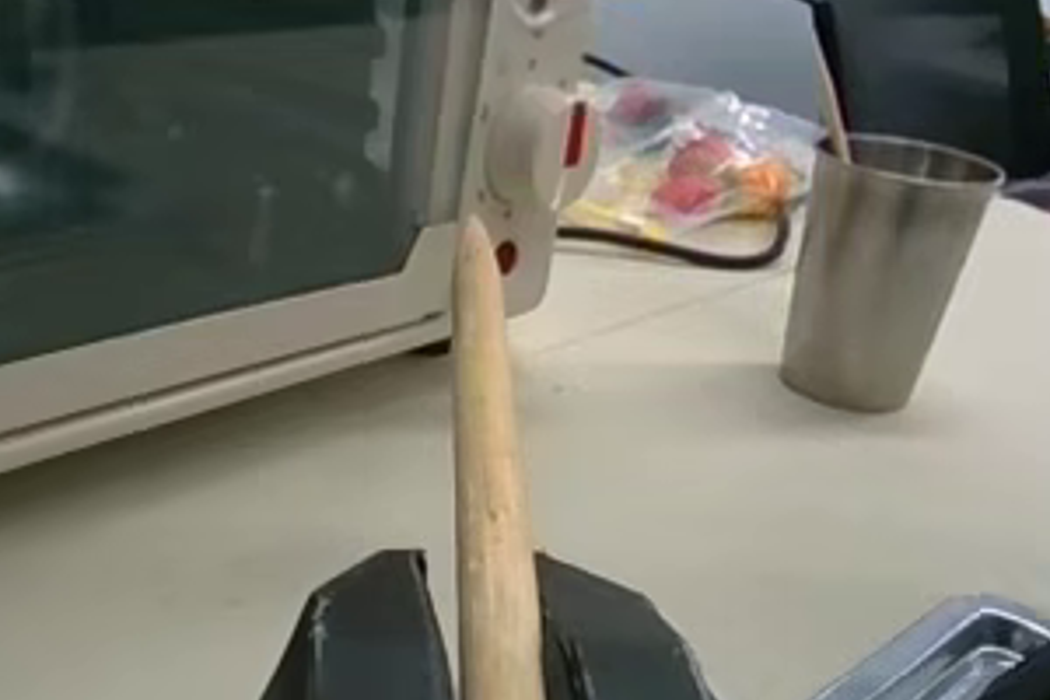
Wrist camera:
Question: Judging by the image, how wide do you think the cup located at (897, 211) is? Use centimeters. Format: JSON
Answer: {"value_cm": 5.3}

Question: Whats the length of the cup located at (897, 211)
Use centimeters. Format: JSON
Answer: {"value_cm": 10.2}

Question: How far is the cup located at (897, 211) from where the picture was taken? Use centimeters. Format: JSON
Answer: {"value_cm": 46.2}

